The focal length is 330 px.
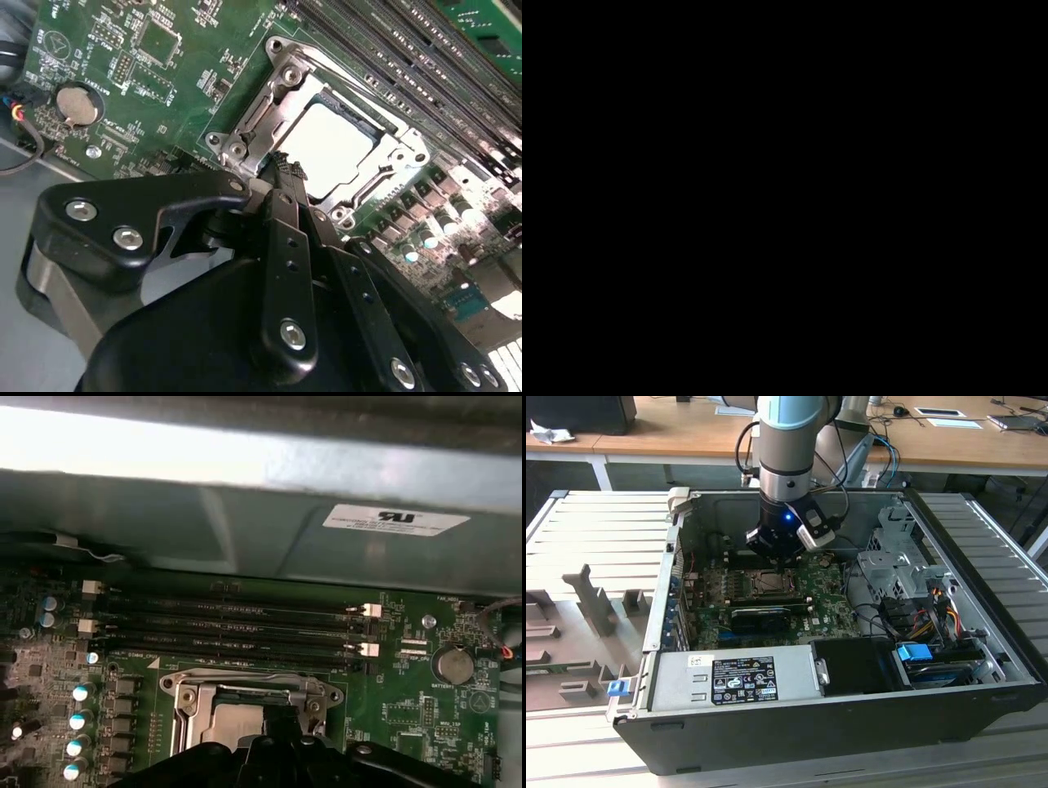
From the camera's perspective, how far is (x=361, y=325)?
0.072 m

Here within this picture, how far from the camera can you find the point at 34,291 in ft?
0.249

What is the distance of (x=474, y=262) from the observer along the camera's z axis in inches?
7.66

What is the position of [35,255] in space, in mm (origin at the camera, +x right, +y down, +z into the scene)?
(-49, 13, 71)

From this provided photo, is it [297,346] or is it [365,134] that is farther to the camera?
[365,134]

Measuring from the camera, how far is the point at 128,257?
0.219ft

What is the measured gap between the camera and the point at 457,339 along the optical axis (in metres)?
0.087

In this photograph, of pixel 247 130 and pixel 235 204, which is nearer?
pixel 235 204

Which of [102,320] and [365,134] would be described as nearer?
[102,320]

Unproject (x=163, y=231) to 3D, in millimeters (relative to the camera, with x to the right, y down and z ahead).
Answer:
(-27, 10, 92)

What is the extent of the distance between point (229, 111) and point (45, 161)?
4.24 inches

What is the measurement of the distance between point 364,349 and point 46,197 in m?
0.075

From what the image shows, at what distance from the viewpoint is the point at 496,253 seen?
8.00 inches

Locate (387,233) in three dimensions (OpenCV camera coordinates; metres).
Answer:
(0.076, 0.023, 0.191)

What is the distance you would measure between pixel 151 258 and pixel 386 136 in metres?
0.129

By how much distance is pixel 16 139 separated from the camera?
174 mm

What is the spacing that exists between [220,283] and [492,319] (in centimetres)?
21.5

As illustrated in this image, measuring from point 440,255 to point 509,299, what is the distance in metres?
0.042

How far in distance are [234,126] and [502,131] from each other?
133mm

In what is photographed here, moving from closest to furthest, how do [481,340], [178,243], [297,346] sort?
[297,346] < [178,243] < [481,340]

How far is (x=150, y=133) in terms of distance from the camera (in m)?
0.172

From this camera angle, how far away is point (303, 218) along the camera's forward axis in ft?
0.412

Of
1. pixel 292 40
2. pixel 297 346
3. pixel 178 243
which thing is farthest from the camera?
pixel 292 40
